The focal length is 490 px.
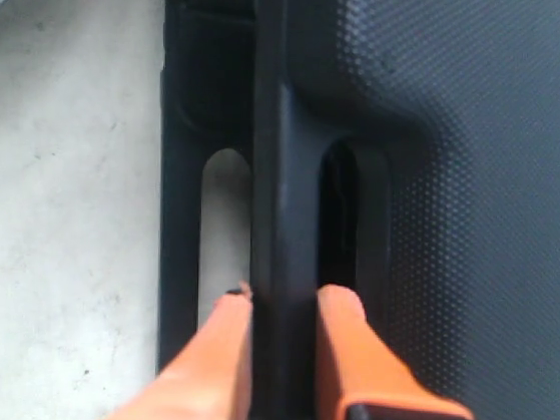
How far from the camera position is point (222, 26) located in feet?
0.611

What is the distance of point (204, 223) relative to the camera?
201 millimetres

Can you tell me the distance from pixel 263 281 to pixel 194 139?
9.8 cm

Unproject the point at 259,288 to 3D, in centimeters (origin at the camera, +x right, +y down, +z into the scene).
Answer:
(-0.4, 1.7, 10.8)

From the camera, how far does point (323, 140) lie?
10.8cm

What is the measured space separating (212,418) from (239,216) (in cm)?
14.1

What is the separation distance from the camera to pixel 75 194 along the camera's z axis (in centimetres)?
18.6

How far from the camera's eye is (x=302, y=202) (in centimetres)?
10.5

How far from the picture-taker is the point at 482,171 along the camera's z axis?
12.7 centimetres

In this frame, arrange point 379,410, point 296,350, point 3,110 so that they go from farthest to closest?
point 3,110 > point 296,350 > point 379,410

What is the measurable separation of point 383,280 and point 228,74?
104mm

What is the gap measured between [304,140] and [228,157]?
0.096m

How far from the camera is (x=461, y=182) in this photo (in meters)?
0.123

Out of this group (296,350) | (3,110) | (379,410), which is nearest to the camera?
(379,410)

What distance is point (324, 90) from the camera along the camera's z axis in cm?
10.3

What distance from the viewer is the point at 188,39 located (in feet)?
0.612

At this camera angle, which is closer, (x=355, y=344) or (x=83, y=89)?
(x=355, y=344)

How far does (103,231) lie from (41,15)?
0.081 meters

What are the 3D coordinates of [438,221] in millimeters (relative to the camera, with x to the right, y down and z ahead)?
(39, 3, 122)

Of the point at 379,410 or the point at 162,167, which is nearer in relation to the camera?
the point at 379,410

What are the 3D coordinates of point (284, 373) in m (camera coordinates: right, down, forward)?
(0.001, 0.034, 0.105)

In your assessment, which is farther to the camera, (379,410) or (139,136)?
(139,136)

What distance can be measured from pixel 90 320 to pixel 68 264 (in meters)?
0.023
